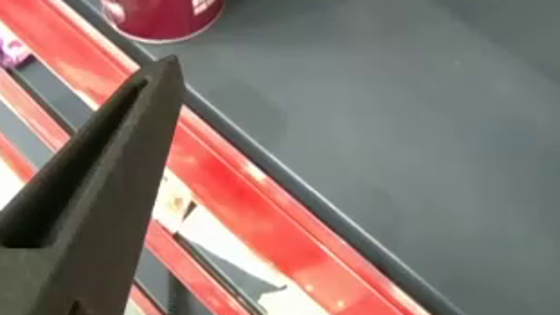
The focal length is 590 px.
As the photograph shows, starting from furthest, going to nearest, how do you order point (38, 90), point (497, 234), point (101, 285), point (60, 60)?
point (38, 90)
point (60, 60)
point (497, 234)
point (101, 285)

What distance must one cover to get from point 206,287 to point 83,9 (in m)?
0.44

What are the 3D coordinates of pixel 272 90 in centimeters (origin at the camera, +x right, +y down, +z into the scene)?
(-0.3, -3.3, 29.1)

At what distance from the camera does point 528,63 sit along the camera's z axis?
0.974 ft

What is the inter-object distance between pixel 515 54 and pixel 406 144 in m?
0.09

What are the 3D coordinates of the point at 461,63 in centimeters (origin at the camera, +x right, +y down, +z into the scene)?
(9.5, -4.9, 29.8)

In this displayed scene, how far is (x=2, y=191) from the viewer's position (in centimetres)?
129.4

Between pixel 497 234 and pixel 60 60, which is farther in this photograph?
pixel 60 60

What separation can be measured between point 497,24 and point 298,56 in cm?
11.5

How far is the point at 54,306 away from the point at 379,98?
227 mm

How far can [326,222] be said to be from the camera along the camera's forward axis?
0.839 ft

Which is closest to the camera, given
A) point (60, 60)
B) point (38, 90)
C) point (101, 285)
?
point (101, 285)

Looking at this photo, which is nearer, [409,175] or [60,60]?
[409,175]

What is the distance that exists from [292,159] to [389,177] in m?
0.04

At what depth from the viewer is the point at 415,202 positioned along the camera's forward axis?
0.26 metres

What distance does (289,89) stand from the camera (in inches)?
11.49

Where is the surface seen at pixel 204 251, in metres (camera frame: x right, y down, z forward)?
(-0.083, 0.104, 0.697)

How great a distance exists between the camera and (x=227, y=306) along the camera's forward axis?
0.69 meters

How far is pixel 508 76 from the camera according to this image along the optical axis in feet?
0.96

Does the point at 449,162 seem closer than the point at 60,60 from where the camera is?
Yes

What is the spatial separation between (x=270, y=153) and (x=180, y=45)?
0.265ft

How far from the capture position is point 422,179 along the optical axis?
0.864 feet

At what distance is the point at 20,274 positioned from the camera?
7.8cm
